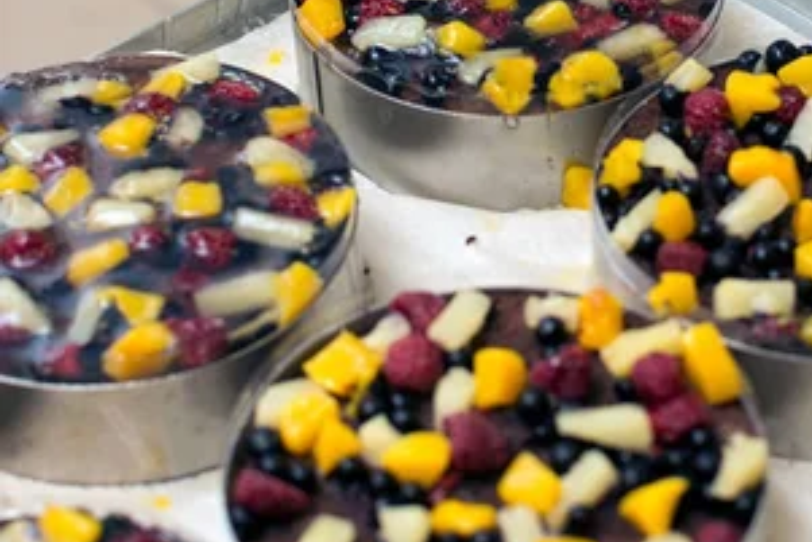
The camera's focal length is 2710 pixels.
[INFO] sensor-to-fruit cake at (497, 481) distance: 92 cm
